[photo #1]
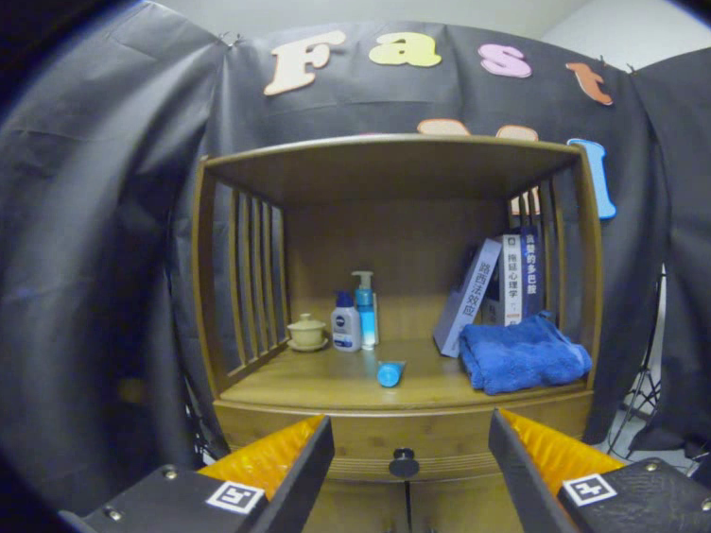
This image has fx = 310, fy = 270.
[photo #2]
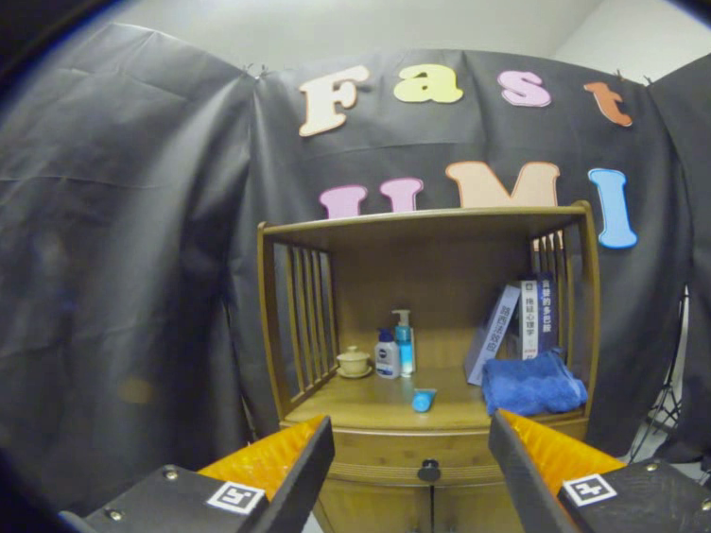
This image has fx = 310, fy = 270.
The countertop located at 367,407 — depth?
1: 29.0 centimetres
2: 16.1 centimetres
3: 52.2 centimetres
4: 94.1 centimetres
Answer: 3
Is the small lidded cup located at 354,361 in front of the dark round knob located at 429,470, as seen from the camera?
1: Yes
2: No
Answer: 2
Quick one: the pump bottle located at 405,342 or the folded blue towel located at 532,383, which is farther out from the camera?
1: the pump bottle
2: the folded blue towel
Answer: 1
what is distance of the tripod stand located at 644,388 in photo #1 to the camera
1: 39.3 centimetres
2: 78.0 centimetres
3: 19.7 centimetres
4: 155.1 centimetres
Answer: 2
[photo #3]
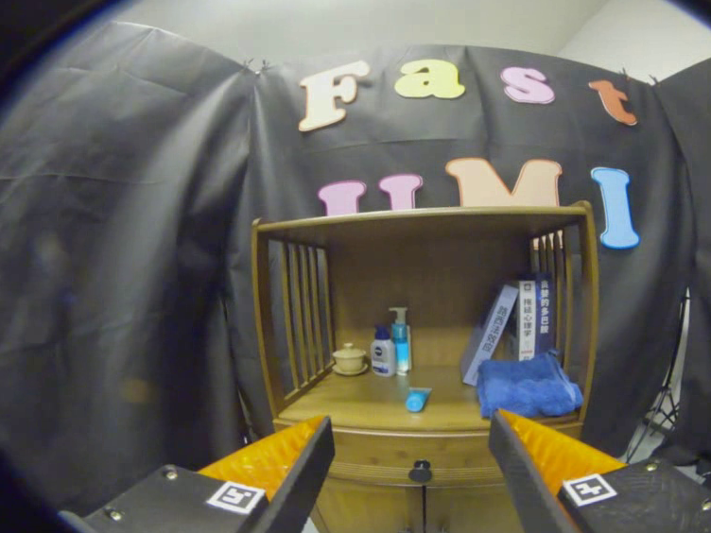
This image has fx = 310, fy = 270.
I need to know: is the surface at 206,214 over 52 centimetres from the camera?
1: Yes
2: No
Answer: 1
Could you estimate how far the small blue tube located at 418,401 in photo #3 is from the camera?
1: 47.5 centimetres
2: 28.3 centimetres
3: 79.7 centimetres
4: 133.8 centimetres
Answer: 1
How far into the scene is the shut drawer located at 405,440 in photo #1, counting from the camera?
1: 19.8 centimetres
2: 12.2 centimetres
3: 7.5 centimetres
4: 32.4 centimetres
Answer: 4
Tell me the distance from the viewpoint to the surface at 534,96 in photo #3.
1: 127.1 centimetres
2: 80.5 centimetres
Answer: 2
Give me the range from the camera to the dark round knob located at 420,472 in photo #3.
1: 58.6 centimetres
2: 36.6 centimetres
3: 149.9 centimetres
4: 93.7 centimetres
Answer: 2
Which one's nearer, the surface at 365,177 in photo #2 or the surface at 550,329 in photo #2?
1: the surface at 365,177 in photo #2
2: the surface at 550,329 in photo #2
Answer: 2
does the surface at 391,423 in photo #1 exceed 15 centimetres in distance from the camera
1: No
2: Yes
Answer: 2
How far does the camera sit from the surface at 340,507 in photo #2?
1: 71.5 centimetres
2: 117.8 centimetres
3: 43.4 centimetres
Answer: 3
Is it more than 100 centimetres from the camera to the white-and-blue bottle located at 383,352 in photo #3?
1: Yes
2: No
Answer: 2
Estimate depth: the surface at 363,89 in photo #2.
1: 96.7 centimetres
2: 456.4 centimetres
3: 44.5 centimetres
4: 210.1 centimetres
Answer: 1
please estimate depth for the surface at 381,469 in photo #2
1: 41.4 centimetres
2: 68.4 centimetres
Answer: 1
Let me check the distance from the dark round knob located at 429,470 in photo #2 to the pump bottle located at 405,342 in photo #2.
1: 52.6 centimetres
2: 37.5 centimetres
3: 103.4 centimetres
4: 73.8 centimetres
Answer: 2
